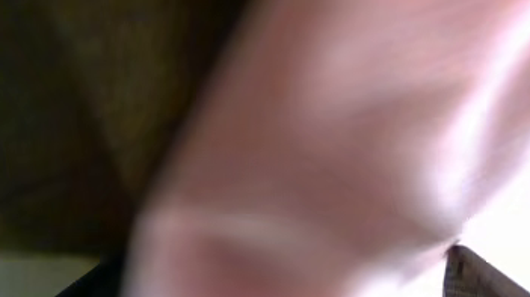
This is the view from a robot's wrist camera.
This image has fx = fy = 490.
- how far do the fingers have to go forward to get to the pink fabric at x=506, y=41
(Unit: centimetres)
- 1.8cm
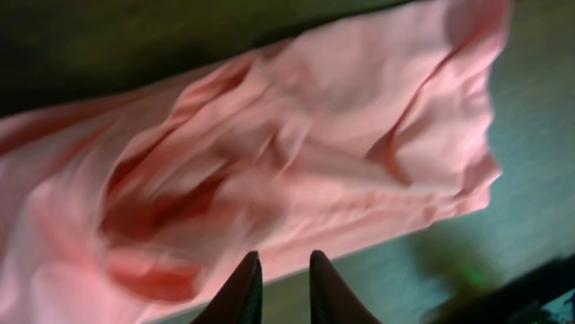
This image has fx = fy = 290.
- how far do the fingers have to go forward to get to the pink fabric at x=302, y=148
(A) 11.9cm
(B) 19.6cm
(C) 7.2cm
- (A)
